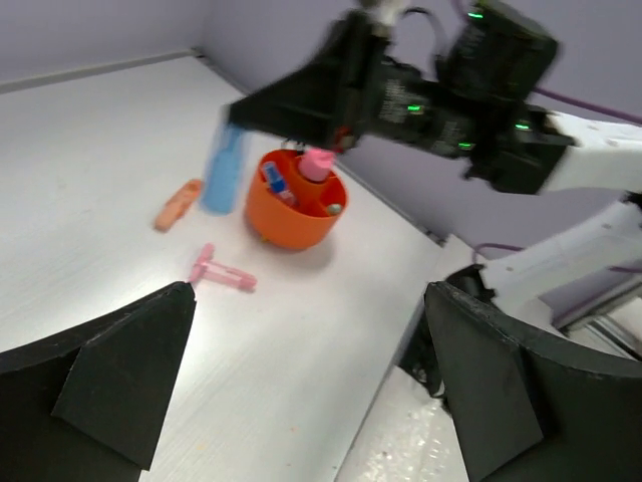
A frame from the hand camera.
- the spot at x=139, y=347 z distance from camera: 10.8 cm
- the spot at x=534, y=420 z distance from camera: 7.5 cm
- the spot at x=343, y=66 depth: 28.4 cm
